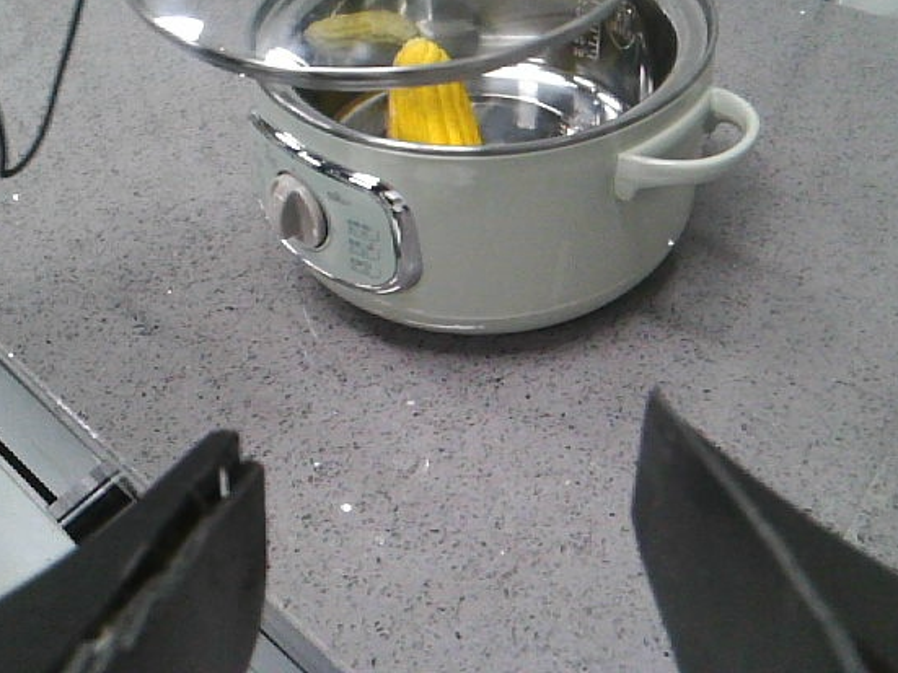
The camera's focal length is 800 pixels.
Query: Measured horizontally, which side edge of the photo is a shorter distance from the round knob: left or right?
Result: left
Query: If someone said the camera shows the round knob on the gripper's right, would you disagree or agree?
Result: disagree
Query: Suppose the picture is drawn on a screen starting at its top row. Which shows up first, the corn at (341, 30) or the round knob?
Result: the corn
Query: Suppose a grasp at the current spot misses the corn. Seen from the camera, which side of the corn did the empty grasp land on, left or right?
Result: right
